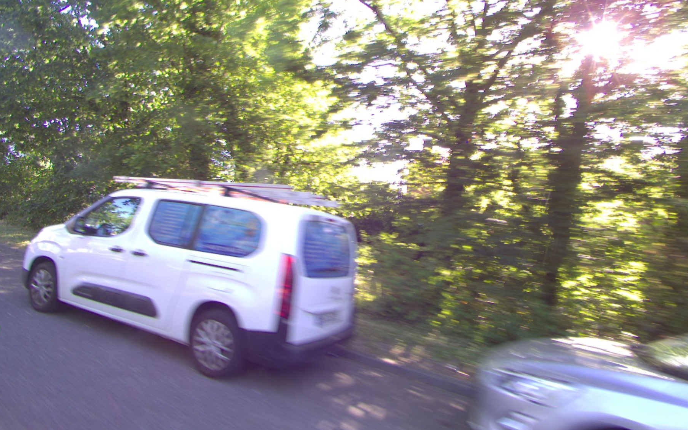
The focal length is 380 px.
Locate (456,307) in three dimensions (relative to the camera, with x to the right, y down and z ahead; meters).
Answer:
(2.02, 1.60, 6.65)

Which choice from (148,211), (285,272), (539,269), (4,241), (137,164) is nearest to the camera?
(285,272)

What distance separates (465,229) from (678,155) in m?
2.78

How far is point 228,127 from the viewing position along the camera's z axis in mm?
9170

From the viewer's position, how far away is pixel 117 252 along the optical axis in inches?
172

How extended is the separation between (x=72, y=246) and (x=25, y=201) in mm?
11546

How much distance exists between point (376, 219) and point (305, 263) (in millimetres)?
13480

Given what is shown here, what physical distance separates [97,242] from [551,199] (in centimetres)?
594

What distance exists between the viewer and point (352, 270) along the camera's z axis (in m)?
4.68

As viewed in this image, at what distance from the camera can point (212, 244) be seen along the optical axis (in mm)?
3900

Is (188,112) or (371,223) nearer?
(188,112)

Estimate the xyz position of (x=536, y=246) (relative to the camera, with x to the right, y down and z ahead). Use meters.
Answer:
(2.95, 0.47, 5.69)

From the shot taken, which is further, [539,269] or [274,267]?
[539,269]

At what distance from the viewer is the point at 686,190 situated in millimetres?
6200

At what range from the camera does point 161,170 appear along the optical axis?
8.70 meters

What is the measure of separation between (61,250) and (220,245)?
8.29ft

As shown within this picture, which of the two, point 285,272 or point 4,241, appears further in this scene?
point 4,241

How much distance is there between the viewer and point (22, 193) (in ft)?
45.1

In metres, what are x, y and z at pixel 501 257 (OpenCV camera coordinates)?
(2.16, 0.57, 5.12)

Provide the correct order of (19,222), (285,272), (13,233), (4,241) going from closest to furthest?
1. (285,272)
2. (4,241)
3. (13,233)
4. (19,222)

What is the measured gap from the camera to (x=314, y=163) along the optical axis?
44.4ft

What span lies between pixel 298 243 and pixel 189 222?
1343 mm

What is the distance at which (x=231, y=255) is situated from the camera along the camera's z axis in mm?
3773
